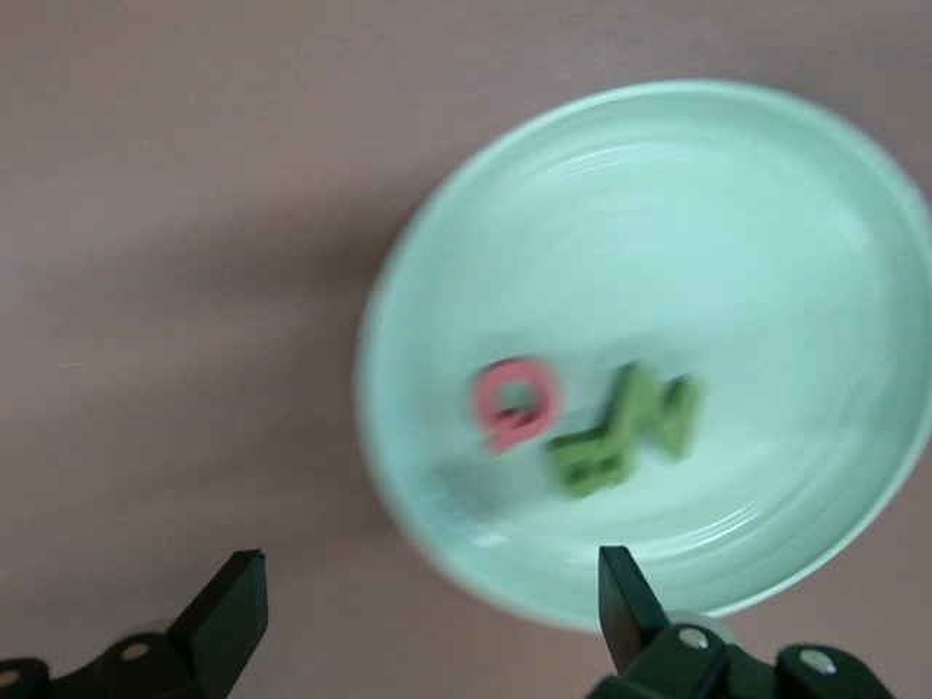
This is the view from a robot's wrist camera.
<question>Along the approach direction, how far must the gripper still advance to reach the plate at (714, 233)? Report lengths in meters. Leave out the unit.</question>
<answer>0.042</answer>
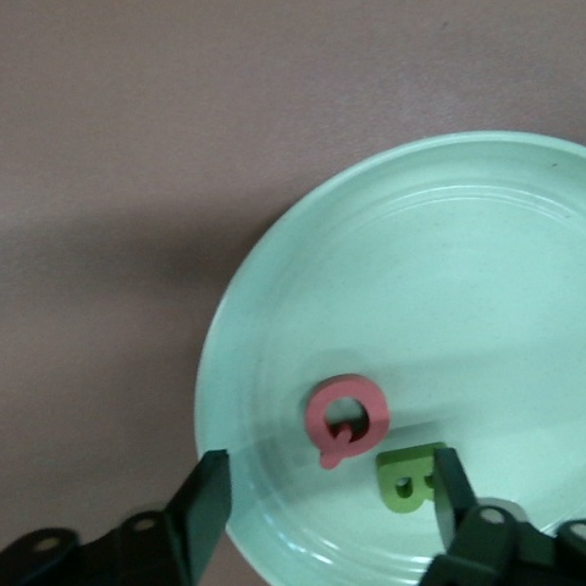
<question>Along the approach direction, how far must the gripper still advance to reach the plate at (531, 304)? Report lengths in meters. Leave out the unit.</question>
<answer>0.026</answer>
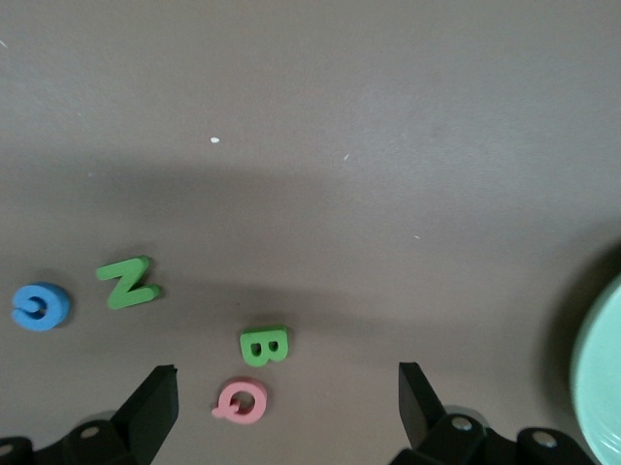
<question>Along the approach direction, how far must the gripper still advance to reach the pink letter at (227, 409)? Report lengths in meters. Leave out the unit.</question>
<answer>0.088</answer>
